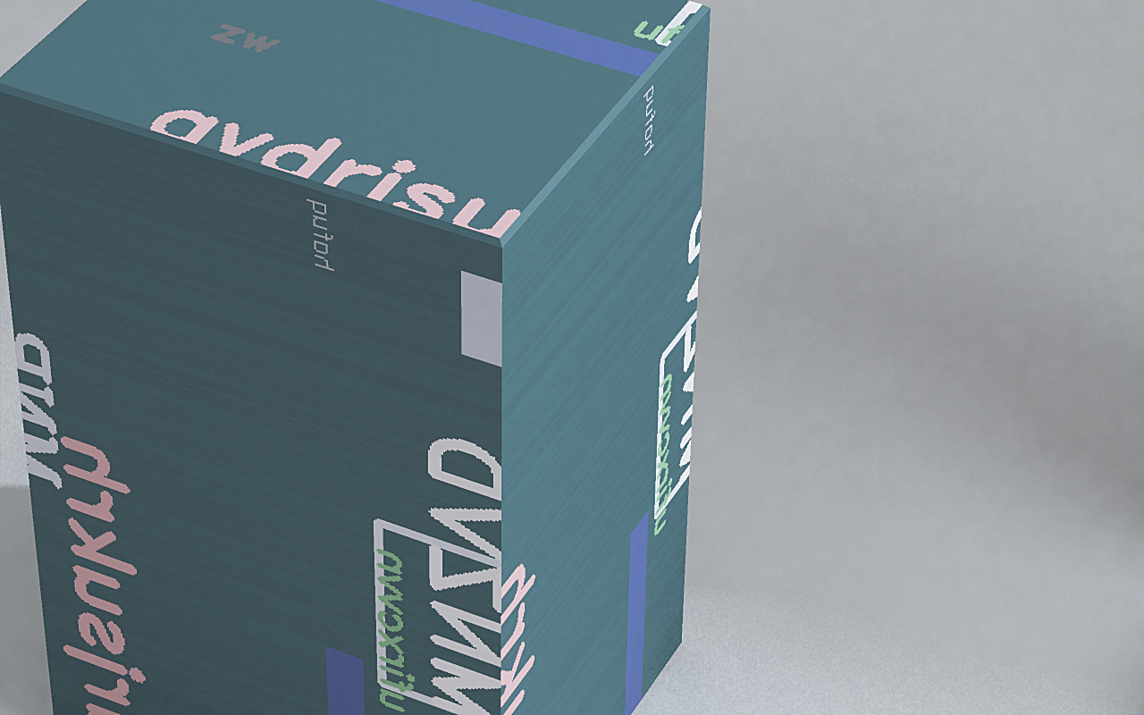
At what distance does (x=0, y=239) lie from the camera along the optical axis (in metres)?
0.674

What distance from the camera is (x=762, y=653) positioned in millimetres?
588

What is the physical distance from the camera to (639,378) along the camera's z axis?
0.531 metres

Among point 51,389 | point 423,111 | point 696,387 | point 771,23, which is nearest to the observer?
point 423,111

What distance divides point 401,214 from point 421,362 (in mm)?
24

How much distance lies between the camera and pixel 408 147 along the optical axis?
48.3cm

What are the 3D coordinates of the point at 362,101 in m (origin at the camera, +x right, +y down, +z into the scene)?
(-0.029, -0.035, 0.491)

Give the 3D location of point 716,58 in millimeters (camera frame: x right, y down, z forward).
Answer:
(29, -60, 726)

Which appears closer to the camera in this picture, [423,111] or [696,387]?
[423,111]

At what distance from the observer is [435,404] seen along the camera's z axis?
489mm

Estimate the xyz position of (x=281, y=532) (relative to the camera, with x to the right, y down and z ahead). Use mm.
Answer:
(-42, 25, 518)

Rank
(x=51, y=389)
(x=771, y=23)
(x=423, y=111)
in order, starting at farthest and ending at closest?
(x=771, y=23) > (x=51, y=389) > (x=423, y=111)

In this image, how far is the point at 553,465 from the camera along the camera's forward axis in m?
0.508

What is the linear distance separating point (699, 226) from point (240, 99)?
8.0 cm

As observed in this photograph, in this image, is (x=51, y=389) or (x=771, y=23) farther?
(x=771, y=23)

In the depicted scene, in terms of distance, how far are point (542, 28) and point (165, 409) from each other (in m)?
0.077

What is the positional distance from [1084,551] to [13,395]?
0.190 meters

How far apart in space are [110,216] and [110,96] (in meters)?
0.017

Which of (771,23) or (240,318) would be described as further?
(771,23)

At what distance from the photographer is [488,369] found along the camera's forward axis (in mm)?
480

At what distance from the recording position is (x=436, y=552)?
0.506 meters

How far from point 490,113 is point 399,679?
0.292ft

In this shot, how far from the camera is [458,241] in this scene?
470 millimetres
